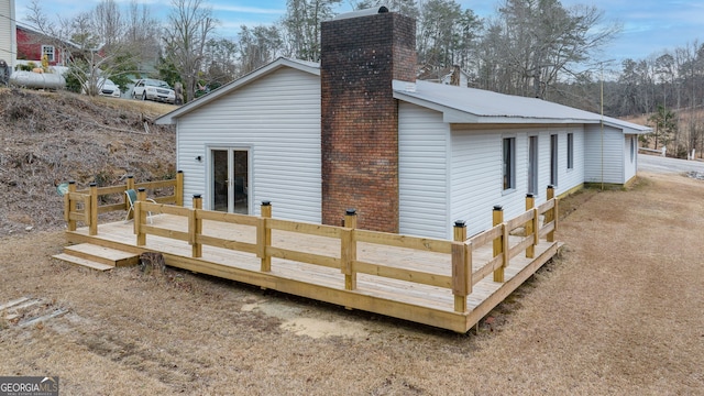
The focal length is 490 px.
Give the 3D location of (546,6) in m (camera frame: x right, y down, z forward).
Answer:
(12.99, -12.85, 32.50)

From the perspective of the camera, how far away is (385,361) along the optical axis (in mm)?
4684

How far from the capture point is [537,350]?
16.1 feet

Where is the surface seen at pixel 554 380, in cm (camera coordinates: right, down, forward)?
(179, 161, 429)

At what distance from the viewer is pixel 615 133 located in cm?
1803

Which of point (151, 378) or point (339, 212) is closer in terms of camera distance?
point (151, 378)

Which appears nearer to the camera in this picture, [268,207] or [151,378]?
[151,378]

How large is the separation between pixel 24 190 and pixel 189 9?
23.4 meters

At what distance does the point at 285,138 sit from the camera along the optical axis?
10039 mm

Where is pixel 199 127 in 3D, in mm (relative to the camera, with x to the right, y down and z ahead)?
(-3571, -1663, 11383)

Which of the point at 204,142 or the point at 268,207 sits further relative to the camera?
the point at 204,142

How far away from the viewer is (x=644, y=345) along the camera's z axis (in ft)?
16.4

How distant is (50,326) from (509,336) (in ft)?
16.9

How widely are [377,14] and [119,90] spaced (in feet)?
72.0

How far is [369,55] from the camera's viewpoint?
8508 millimetres

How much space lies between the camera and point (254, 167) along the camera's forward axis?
10.6m

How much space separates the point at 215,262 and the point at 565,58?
31280 millimetres

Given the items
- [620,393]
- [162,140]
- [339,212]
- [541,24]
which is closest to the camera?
[620,393]

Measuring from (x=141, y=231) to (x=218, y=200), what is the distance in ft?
11.1

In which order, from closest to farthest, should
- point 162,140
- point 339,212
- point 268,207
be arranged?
point 268,207, point 339,212, point 162,140

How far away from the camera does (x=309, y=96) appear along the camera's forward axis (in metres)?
9.59

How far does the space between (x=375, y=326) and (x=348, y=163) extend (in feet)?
12.7

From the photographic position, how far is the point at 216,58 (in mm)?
37906
